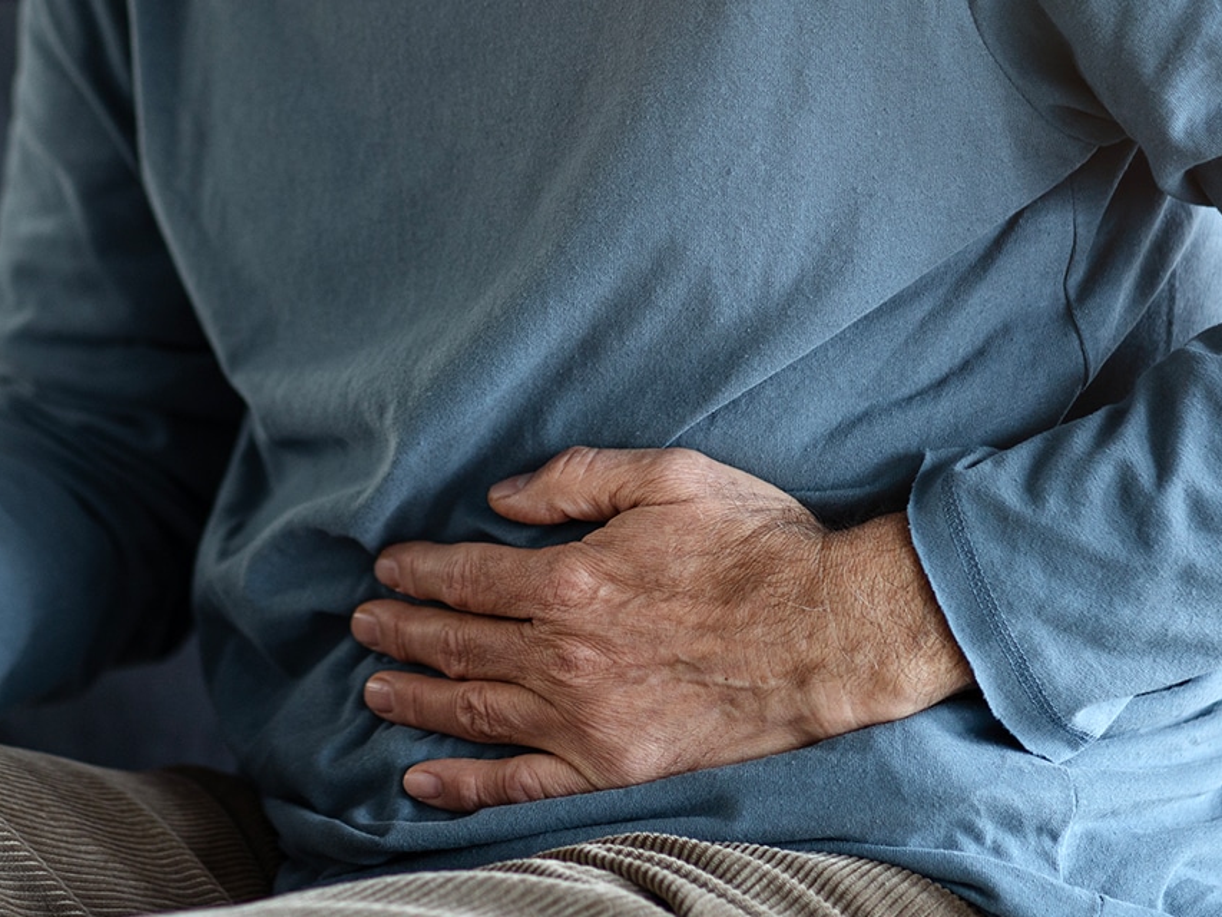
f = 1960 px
What would the shirt cuff at (990, 618) measure tip to tip, in metres? Return JSON.
Answer: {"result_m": 0.112}
